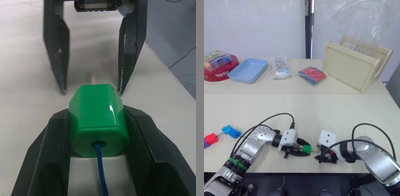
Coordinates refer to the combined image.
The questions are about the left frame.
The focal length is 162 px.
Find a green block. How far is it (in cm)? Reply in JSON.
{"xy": [98, 118], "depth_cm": 7.5}
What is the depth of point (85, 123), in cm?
7.4
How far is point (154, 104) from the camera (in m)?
0.108
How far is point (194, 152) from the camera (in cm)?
8.6
